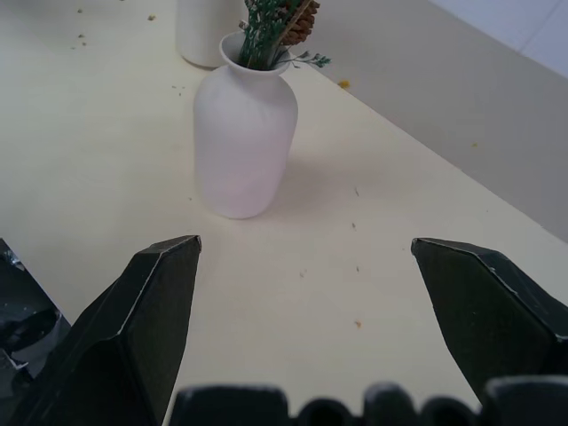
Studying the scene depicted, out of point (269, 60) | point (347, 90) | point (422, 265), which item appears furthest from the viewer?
point (347, 90)

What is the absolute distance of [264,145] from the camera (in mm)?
250

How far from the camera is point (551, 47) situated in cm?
50.4

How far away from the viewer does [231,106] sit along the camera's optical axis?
0.231 meters

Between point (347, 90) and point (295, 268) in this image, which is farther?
point (347, 90)

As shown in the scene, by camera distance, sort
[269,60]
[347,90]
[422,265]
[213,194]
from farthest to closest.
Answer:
[347,90] > [213,194] > [269,60] > [422,265]

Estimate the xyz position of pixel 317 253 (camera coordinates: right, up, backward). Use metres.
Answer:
(0.035, -0.038, -0.326)

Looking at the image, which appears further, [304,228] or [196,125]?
[304,228]

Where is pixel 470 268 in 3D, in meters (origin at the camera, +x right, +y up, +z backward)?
(0.042, -0.012, -0.077)

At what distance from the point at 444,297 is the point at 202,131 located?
0.204 m

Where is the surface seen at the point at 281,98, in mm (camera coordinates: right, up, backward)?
(2, 80, -244)

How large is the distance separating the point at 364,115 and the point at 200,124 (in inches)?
11.32

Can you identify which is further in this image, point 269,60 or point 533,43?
point 533,43

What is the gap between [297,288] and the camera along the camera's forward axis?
30.0 centimetres

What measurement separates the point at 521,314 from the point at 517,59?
1.925 feet

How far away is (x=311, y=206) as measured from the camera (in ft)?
1.167

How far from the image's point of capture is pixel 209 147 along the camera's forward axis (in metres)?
0.254

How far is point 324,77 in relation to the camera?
49.7 cm

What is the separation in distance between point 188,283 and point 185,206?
23.7 centimetres

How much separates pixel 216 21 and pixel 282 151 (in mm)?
216

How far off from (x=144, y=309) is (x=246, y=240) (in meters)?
0.252

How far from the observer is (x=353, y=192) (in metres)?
0.382

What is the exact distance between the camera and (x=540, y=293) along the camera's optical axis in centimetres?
6.6
